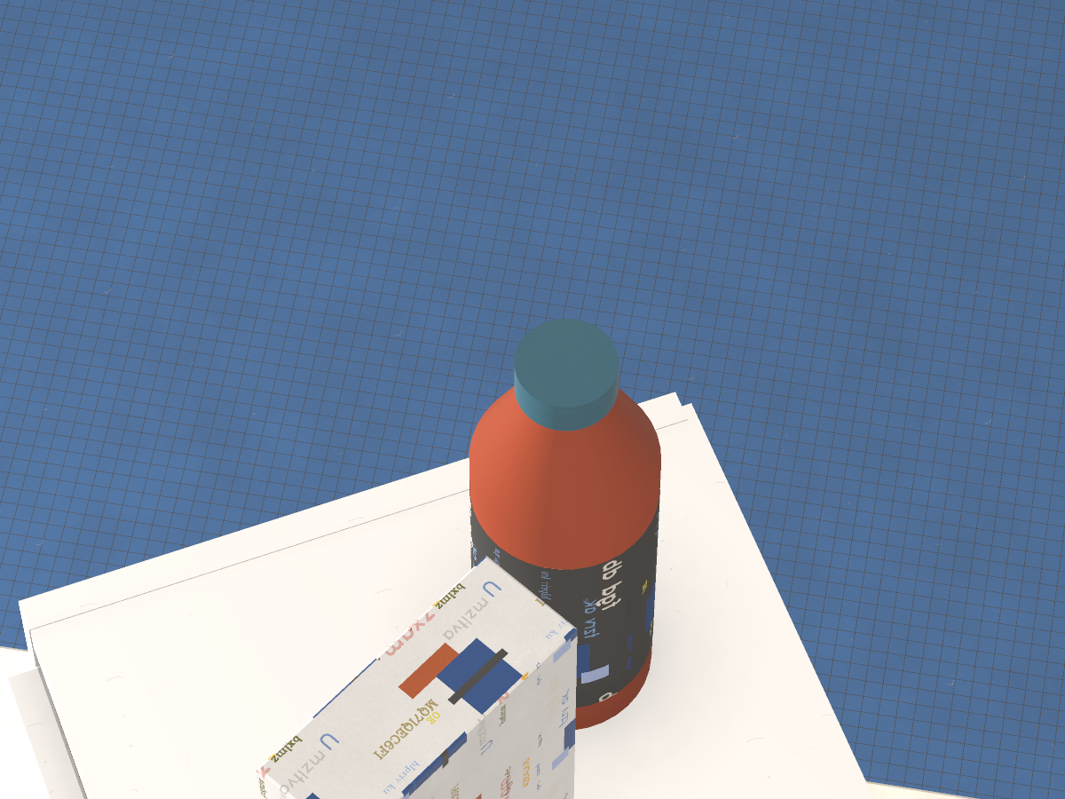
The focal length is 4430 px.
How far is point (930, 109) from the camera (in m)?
3.294
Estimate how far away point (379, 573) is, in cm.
142.8
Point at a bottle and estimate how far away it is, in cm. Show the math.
Position in the image: (574, 504)
Edges: (470, 524), (658, 524)
Apparent size = 658 − 470 = 188 px
Physical size ≈ 5.6 cm
Depth = focal length × physical size ÷ apparent size = 4430 × 5.6 ÷ 188 = 132.0 cm
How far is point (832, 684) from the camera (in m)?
3.039
